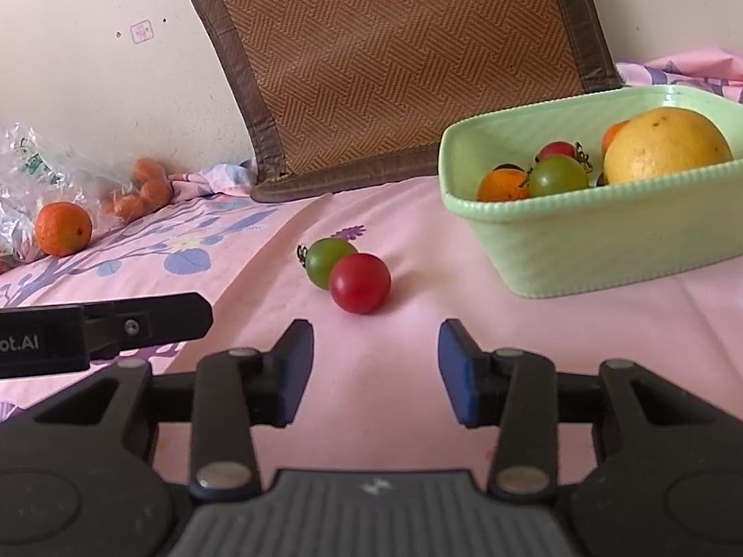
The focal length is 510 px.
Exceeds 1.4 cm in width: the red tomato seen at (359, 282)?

yep

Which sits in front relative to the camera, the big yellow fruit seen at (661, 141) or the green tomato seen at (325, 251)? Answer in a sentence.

Between the big yellow fruit seen at (661, 141) and the green tomato seen at (325, 251), the one that comes first in depth is the big yellow fruit.

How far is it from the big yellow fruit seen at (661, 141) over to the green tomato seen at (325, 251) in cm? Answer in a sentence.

The big yellow fruit seen at (661, 141) and the green tomato seen at (325, 251) are 17.2 cm apart.

